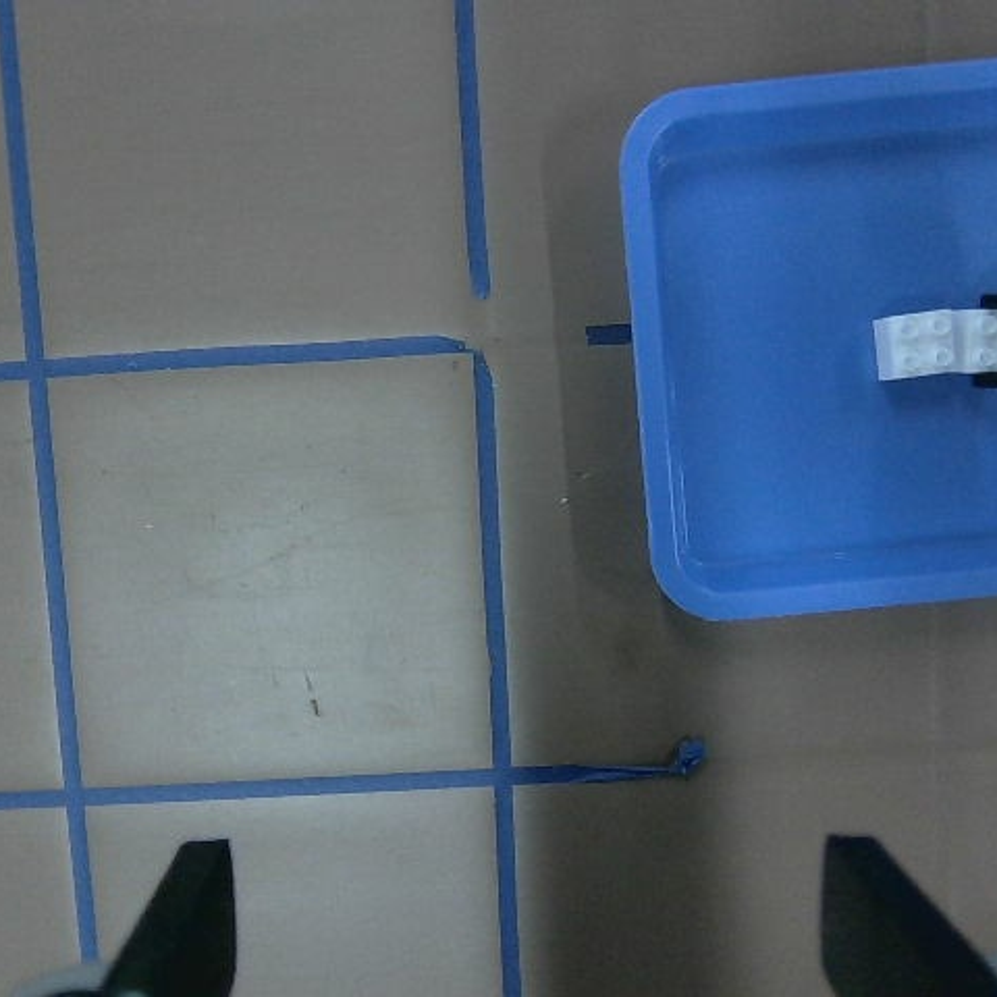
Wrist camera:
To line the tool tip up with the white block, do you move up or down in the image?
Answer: up
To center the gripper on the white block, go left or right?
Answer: right
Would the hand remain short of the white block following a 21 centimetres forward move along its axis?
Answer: Yes
